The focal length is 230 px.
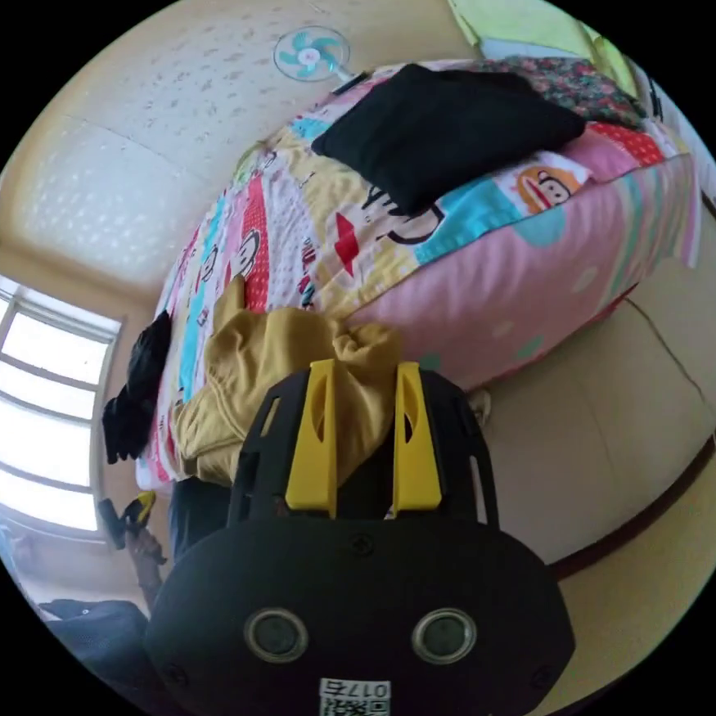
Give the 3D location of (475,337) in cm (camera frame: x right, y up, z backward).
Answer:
(11.4, 2.0, -20.4)

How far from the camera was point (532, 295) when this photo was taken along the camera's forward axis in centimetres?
16.9

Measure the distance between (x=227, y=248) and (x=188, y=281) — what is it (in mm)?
359

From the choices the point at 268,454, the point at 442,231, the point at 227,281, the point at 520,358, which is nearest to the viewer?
the point at 268,454

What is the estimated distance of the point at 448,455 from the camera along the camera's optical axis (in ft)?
0.224

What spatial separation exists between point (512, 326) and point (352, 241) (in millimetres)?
186

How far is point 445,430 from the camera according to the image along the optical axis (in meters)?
0.076

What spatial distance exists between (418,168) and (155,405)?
2.976 ft

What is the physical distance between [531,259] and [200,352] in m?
0.569

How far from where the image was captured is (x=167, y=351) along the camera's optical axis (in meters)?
0.634

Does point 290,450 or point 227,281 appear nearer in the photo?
point 290,450

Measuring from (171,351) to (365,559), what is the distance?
828mm

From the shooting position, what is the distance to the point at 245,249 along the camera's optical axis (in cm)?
43.2

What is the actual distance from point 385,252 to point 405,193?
0.213ft

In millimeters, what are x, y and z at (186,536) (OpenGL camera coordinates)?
(-380, -384, -323)

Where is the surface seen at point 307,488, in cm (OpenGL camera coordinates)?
(-1.5, -3.8, -6.1)

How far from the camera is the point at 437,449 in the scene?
0.230 ft

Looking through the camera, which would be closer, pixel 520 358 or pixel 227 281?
pixel 520 358

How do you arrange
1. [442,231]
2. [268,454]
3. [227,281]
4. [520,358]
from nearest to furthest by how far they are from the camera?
[268,454], [442,231], [520,358], [227,281]

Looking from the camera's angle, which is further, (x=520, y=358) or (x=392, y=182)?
(x=520, y=358)

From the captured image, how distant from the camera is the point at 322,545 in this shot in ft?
0.137

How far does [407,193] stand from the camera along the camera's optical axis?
18.3cm

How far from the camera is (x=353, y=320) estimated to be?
0.201m
